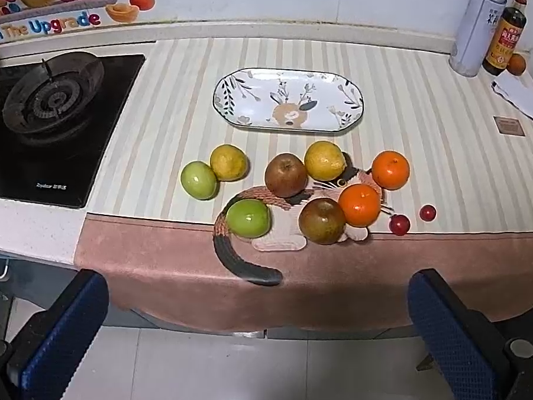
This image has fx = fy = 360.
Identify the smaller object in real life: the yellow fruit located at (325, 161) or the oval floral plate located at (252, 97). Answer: The yellow fruit
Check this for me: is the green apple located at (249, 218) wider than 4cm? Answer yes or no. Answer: Yes
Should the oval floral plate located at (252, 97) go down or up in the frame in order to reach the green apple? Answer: Down
